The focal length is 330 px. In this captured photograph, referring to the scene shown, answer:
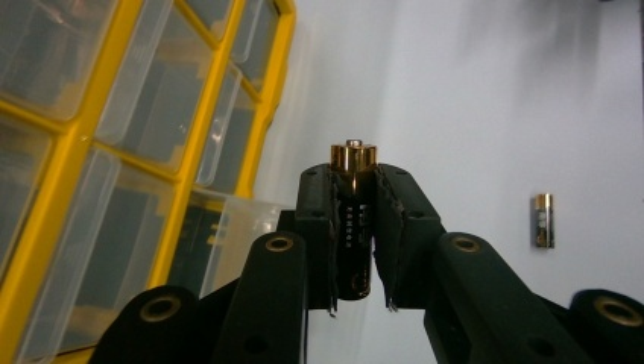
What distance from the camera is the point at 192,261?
1.137 feet

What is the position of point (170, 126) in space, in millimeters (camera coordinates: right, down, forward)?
(-113, -42, 246)

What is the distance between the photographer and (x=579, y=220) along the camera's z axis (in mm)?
298

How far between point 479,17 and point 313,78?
0.201m

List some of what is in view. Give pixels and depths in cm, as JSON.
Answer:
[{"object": "AA battery", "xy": [350, 220], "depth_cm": 9.3}]

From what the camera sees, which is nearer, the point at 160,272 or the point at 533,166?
the point at 160,272

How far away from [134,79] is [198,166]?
91mm

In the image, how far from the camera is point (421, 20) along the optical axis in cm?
38.7

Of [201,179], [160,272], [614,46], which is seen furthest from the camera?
[614,46]

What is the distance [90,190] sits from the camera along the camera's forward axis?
0.588 feet

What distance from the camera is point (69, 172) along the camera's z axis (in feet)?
0.558

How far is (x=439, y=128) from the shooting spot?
0.348 m

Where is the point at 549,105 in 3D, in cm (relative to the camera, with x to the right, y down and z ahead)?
(22.9, -7.8, 33.1)

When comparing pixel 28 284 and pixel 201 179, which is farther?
pixel 201 179

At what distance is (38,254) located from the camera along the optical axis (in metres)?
0.161

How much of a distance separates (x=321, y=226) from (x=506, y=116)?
33.4cm

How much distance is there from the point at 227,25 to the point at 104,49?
135mm

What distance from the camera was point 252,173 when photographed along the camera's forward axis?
36.4 centimetres
